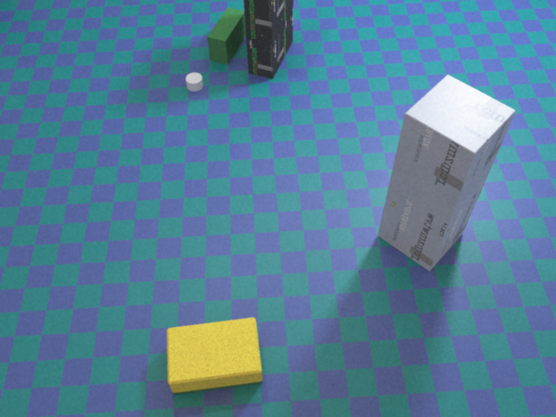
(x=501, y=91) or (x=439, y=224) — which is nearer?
(x=439, y=224)

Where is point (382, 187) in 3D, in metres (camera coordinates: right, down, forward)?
(0.128, -0.026, 0.726)

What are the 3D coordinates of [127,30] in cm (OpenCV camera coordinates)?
(-23.2, -27.4, 91.2)

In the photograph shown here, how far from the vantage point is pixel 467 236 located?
682mm

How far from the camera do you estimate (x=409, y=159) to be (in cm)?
56.1

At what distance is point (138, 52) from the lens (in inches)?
34.71

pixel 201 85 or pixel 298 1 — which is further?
pixel 298 1

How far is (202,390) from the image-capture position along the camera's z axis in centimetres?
57.5

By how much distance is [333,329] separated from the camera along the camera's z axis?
61.7 centimetres

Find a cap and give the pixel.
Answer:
[194, 81]

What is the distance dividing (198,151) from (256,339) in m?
0.29

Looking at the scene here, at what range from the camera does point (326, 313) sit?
62.7 centimetres

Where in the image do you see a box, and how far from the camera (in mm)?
(441, 168), 536 mm

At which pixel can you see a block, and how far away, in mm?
(226, 36), 834 mm

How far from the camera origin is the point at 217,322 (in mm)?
586

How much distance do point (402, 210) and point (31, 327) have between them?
409 millimetres

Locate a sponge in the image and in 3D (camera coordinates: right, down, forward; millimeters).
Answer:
[213,356], at (-62, 141, 566)

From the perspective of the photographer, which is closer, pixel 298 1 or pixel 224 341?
pixel 224 341

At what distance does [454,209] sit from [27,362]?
0.45 meters

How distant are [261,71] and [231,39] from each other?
0.213ft

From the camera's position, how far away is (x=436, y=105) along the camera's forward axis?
0.53 m
